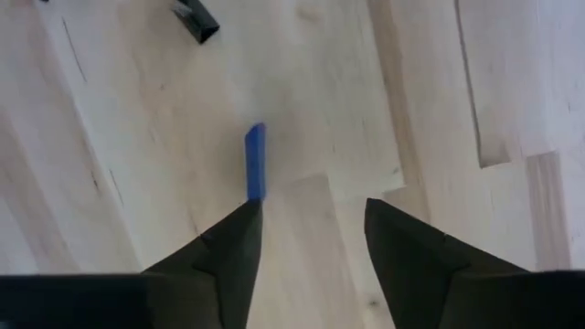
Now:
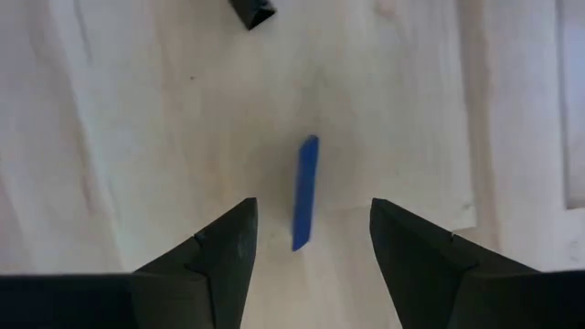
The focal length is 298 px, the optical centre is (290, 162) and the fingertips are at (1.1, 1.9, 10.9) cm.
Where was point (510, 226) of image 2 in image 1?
[434, 184]
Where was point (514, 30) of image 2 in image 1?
[420, 21]
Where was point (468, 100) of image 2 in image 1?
[386, 81]
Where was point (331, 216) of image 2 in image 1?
[283, 188]
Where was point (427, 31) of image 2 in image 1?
[345, 28]
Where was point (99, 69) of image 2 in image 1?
[92, 87]
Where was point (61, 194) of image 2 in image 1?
[77, 185]
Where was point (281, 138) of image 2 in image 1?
[235, 127]
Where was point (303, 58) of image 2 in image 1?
[246, 63]
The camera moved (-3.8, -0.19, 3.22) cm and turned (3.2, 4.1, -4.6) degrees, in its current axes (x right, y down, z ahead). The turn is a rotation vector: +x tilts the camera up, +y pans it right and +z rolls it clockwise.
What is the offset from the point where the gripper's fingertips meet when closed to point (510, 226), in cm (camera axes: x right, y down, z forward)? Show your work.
Match in image 1: (434, 184)
Lens distortion: small
Corrected for the turn = (434, 184) rotated by (-3.2, -4.1, 4.6) degrees = (407, 210)
Parallax in x = 407 - 510 = -103 px
Pixels from centre = 407 - 290 = 117 px
Depth = (focal length * move right - pixels from centre * move ahead) / parallax = (298 * (-3.8) - 117 * 3.22) / (-103) = (-1132.4 - 376.74) / (-103) = -1509.14 / (-103) = 14.7 cm
Right of the camera ~ 11.0 cm
Down from the camera ~ 3.2 cm
Offset = (right, down, depth) - fingertips = (11.0, 3.2, 14.7) - (1.1, 1.9, 10.9) = (9.9, 1.3, 3.8) cm
Would the fingertips close on that exact spot? no
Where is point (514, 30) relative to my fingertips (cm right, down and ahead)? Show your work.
Match in image 1: (420, 21)
Lens distortion: small
Corrected for the turn = (420, 21) rotated by (-3.2, -4.1, 4.6) degrees = (402, 54)
Parallax in x = 402 - 514 = -112 px
Pixels from centre = 402 - 290 = 112 px
Depth = (focal length * move right - pixels from centre * move ahead) / parallax = (298 * (-3.8) - 112 * 3.22) / (-112) = (-1132.4 - 360.64) / (-112) = -1493.04 / (-112) = 13.3 cm
Right of the camera ~ 10.2 cm
Down from the camera ~ -6.0 cm
Offset = (right, down, depth) - fingertips = (10.2, -6.0, 13.3) - (1.1, 1.9, 10.9) = (9.1, -7.9, 2.4) cm
Would the fingertips close on that exact spot? no
